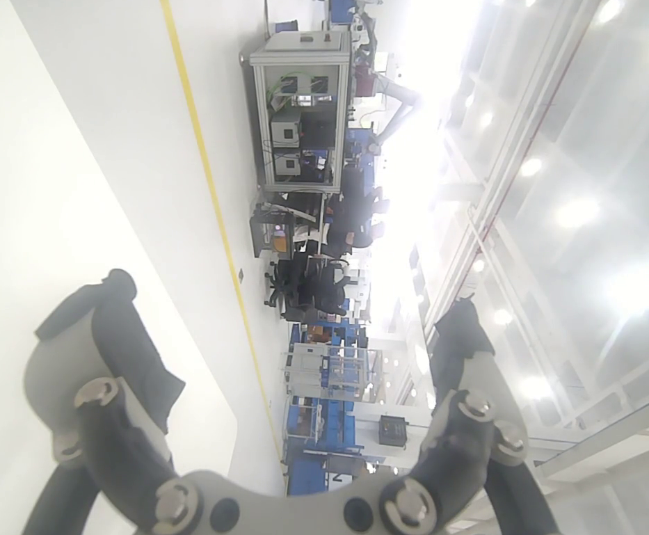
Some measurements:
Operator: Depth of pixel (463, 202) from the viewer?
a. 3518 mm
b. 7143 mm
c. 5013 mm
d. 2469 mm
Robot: b. 7143 mm
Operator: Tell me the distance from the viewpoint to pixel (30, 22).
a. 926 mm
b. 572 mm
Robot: a. 926 mm
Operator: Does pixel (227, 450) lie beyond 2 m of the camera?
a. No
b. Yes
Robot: a. No
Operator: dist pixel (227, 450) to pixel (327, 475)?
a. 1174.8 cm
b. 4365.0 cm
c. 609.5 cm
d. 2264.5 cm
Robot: c. 609.5 cm
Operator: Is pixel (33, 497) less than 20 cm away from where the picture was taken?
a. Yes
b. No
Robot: b. No
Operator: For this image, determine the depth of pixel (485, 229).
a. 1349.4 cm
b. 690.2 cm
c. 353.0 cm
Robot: b. 690.2 cm
